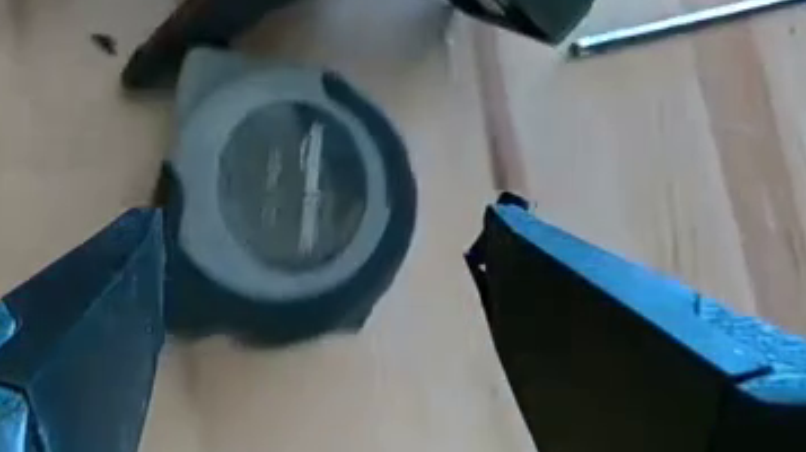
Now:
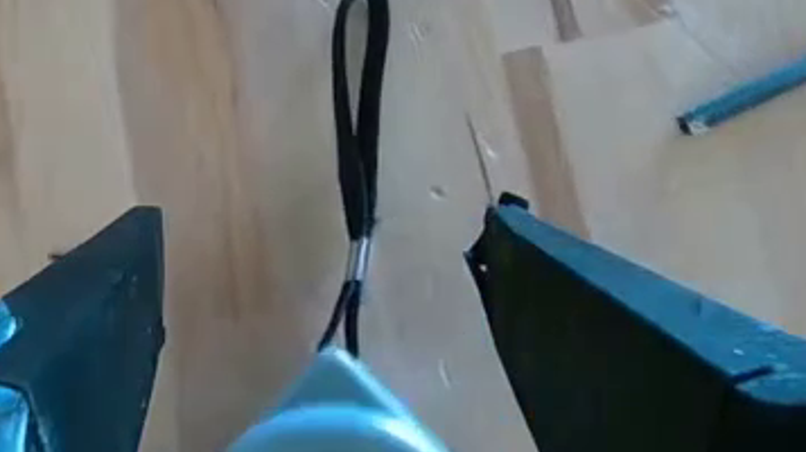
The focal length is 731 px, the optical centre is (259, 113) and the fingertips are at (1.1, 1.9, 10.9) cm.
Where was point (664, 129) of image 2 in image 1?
[563, 51]
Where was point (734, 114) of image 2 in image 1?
[609, 46]
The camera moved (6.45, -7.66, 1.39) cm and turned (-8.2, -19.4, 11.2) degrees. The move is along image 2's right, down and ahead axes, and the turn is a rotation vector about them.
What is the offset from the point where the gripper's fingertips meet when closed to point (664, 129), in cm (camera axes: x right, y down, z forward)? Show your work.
Match in image 1: (563, 51)
Lens distortion: small
Corrected for the turn = (563, 51) rotated by (8.2, 19.4, -11.2) degrees = (896, -189)
Disparity in y = -189 - 129 = -318 px
Pixels from centre = -189 - 113 = -302 px
Depth = (focal length · move down - pixels from centre · move ahead) / disparity = (731 · (-7.66) - (-302) · 1.39) / (-318) = (-5599.46 - (-419.78)) / (-318) = -5179.68 / (-318) = 16.3 cm
Right of the camera = (x - centre x) · depth / focal length = (664 - 259) · 16.3 / 731 = 9.0 cm
Down from the camera = (y - centre y) · depth / focal length = (129 - 113) · 16.3 / 731 = 0.4 cm
Offset = (right, down, depth) - fingertips = (9.0, 0.4, 16.3) - (1.1, 1.9, 10.9) = (7.9, -1.5, 5.4) cm
Between the fingers? no
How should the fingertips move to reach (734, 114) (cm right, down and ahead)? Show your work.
Match in image 1: (609, 46)
Lens distortion: small
Corrected for the turn = (609, 46) rotated by (8.2, 19.4, -11.2) degrees = (969, -214)
Disparity in y = -214 - 114 = -328 px
Pixels from centre = -214 - 113 = -327 px
Depth = (focal length · move down - pixels from centre · move ahead) / disparity = (731 · (-7.66) - (-327) · 1.39) / (-328) = (-5599.46 - (-454.53)) / (-328) = -5144.93 / (-328) = 15.7 cm
Right of the camera = (x - centre x) · depth / focal length = (734 - 259) · 15.7 / 731 = 10.2 cm
Down from the camera = (y - centre y) · depth / focal length = (114 - 113) · 15.7 / 731 = 0.0 cm
Offset = (right, down, depth) - fingertips = (10.2, 0.0, 15.7) - (1.1, 1.9, 10.9) = (9.1, -1.9, 4.8) cm
Between the fingers? no
